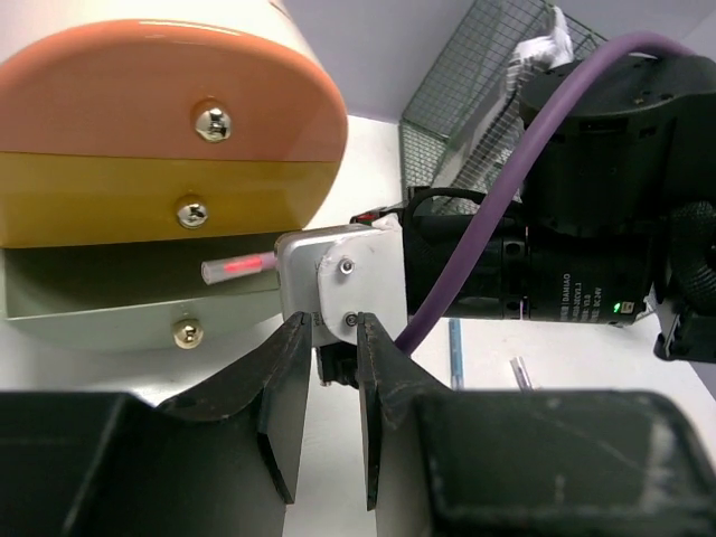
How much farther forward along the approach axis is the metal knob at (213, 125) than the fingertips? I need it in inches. 5.1
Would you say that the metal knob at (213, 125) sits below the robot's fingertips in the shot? no
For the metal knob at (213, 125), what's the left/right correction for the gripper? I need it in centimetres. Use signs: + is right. -7.0
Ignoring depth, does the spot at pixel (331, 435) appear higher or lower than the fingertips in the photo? lower
